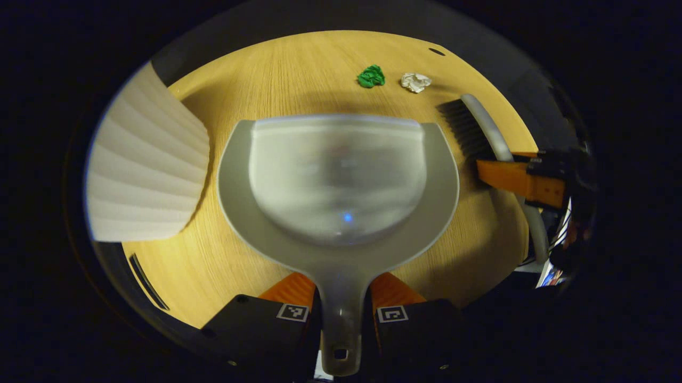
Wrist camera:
distance from the spot at [260, 143] to the grey dustpan at [338, 175]:
9 cm
the grey dustpan at [338, 175] camera distance:
16 cm
estimated depth of the spot at [234, 215]:
12 cm
depth reading for the spot at [260, 143]:
16 cm
